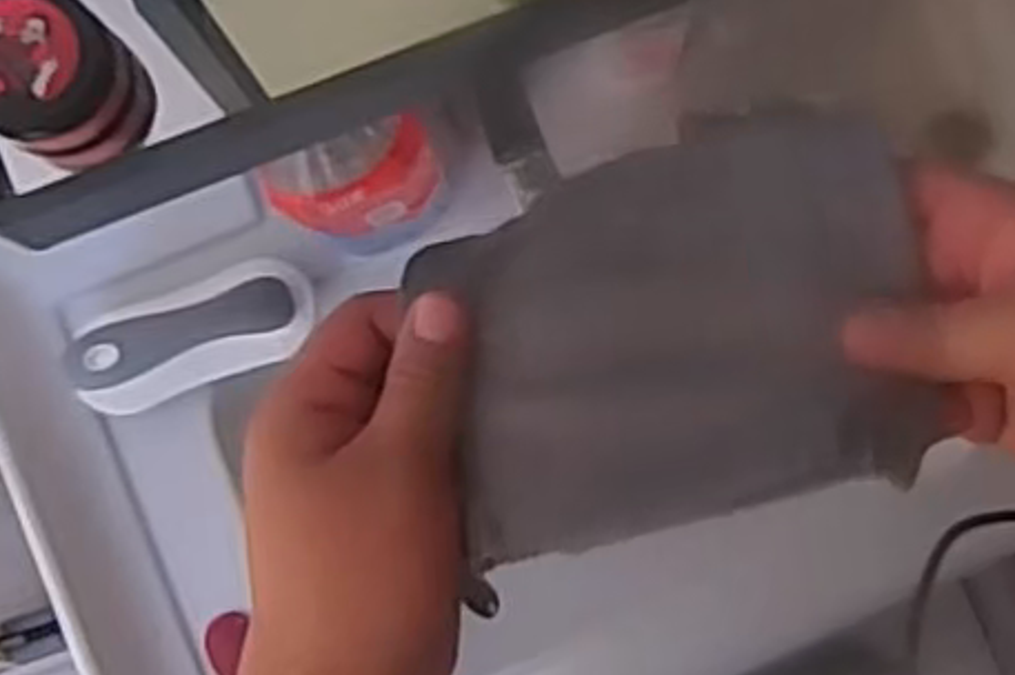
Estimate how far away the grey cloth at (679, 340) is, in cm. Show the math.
Edge pixels: (405, 290), (907, 180)
Actual size: about 15.8 cm
Apparent size = sqrt((907 - 405)^2 + (290 - 180)^2) = 514 px
Focal length: about 1340 px
Distance from the camera = focal length * actual size / apparent size = 1340 * 15.8 / 514 = 41.2 cm
